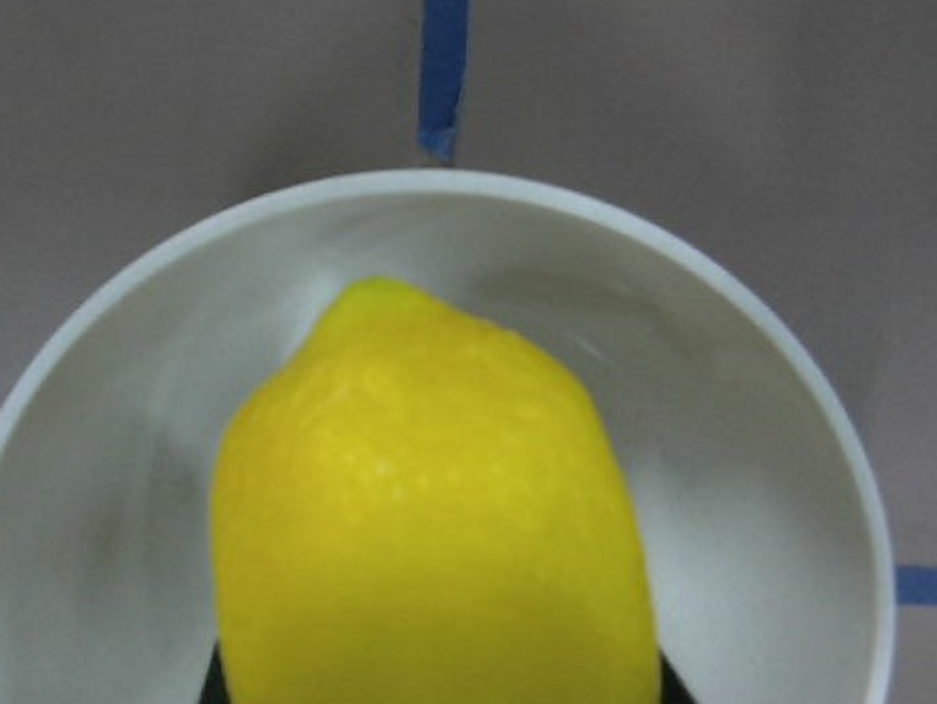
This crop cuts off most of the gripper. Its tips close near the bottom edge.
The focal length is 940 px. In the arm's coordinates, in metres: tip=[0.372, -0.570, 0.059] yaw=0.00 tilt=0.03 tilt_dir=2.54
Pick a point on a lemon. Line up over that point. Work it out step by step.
Lemon: pixel (439, 556)
Where the gripper would land: (432, 680)
Gap right in the image: about -0.001 m
Gap up in the image: about 0.034 m
Image right, in the arm's axes = (cos(yaw), sin(yaw)) = (cos(0.00), sin(0.00)) = (1.000, 0.000)
Image up, in the arm's axes = (-sin(yaw), cos(yaw)) = (0.000, 1.000)
Move = gap right * image right + gap up * image up = -0.001 * (1.000, 0.000) + 0.034 * (0.000, 1.000) = (-0.001, 0.034) m
New position = tip + move = (0.372, -0.570) + (-0.001, 0.034) = (0.371, -0.536) m
Length of the move = sqrt((-0.001)^2 + 0.034^2) = 0.034 m
Lined up before the move (within 0.02 m)? 0.034 >= 0.02, so no
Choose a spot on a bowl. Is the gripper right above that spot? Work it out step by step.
Bowl: pixel (101, 463)
Where the gripper would land: (432, 680)
Gap right in the image: about -0.062 m
Gap up in the image: about 0.035 m
Image right, in the arm's axes = (cos(yaw), sin(yaw)) = (cos(0.00), sin(0.00)) = (1.000, 0.000)
Image up, in the arm's axes = (-sin(yaw), cos(yaw)) = (0.000, 1.000)
Move = gap right * image right + gap up * image up = -0.062 * (1.000, 0.000) + 0.035 * (0.000, 1.000) = (-0.062, 0.035) m
New position = tip + move = (0.372, -0.570) + (-0.062, 0.035) = (0.310, -0.535) m
Length of the move = sqrt((-0.062)^2 + 0.035^2) = 0.071 m
Lined up (within 0.02 m)? 0.071 >= 0.02, so no
